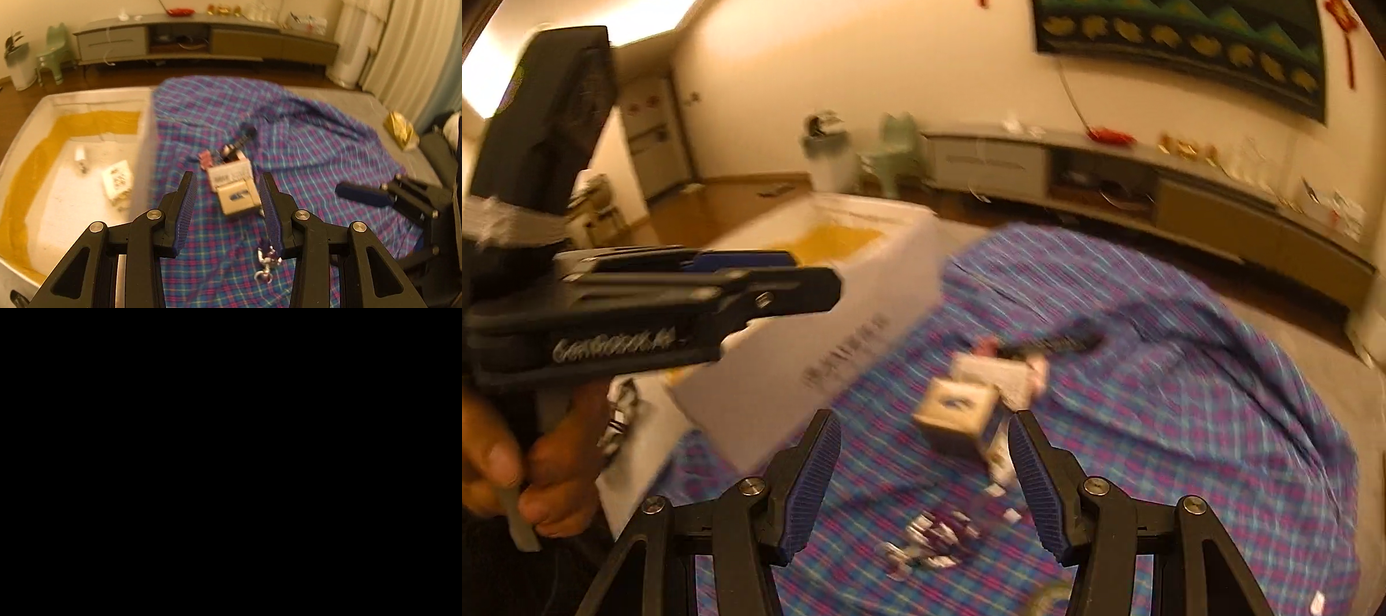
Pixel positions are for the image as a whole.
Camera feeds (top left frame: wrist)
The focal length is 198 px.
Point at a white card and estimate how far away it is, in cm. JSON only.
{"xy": [230, 171], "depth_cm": 30.2}
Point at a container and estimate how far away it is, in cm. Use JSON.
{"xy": [73, 196], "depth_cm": 25.1}
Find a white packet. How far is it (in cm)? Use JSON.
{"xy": [119, 181], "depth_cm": 26.7}
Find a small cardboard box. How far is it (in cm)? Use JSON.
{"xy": [236, 196], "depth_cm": 25.1}
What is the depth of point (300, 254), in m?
0.061
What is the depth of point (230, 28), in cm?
133.5
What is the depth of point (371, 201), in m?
0.130
